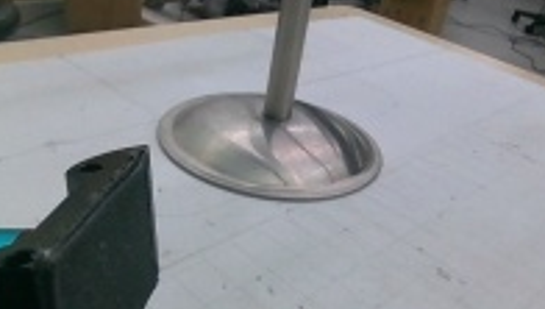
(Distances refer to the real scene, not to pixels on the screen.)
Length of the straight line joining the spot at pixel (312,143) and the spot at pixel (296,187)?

5.2 cm

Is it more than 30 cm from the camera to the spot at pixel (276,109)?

yes

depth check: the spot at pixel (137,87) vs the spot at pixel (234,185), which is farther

the spot at pixel (137,87)

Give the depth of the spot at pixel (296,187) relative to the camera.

35.0 cm

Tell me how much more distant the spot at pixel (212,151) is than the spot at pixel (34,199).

5.8 cm

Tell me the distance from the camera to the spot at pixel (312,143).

39.3 cm

